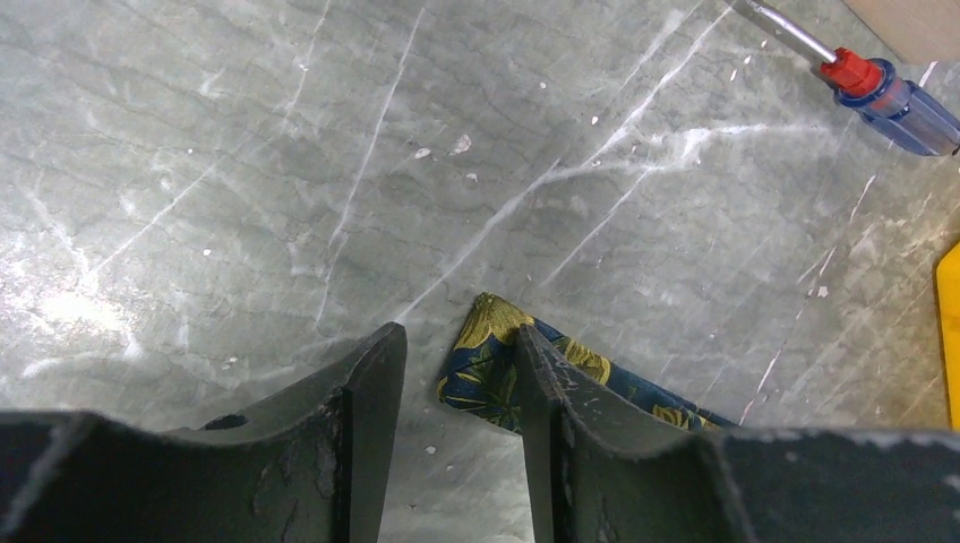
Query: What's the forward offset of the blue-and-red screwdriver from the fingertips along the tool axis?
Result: 105 millimetres
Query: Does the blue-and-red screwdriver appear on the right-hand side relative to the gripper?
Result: yes
